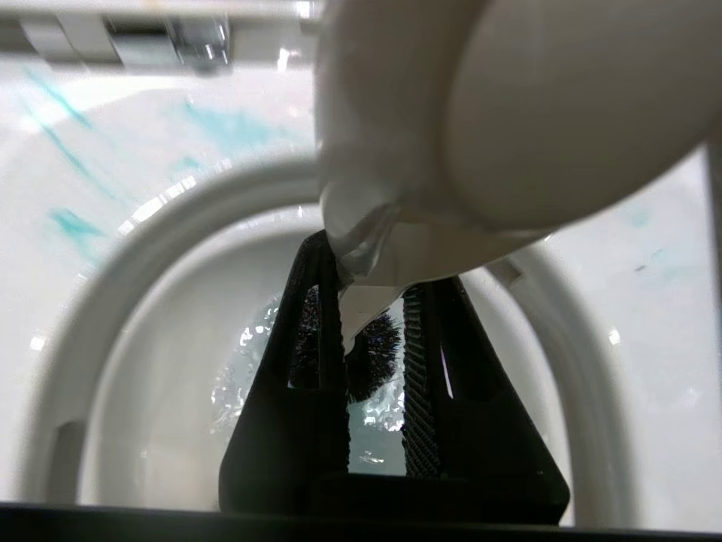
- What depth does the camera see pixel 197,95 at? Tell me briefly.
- 24.8 cm.
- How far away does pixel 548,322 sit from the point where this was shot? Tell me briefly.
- Maybe 28.9 cm.
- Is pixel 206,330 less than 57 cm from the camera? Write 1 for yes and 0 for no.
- 1
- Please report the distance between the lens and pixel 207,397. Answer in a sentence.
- I'd say 35.0 cm.
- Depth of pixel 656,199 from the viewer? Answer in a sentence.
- It's roughly 27.2 cm from the lens.
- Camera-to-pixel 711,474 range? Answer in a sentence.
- The camera is 24.2 cm from pixel 711,474.
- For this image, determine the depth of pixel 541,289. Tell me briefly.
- About 28.0 cm.
